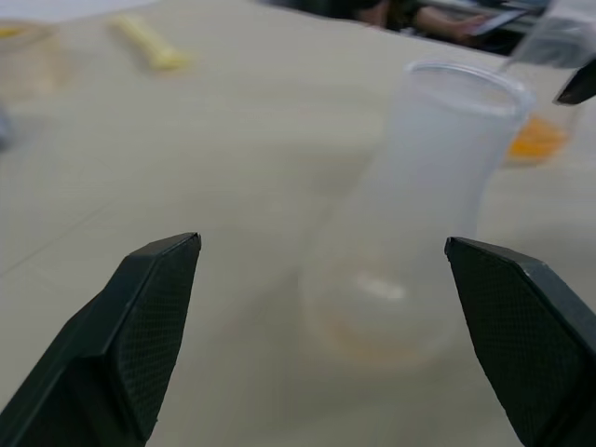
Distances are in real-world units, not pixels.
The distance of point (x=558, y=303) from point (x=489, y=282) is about 0.7 in.
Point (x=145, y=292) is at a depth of 2.6 in.
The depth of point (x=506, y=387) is 2.9 in.
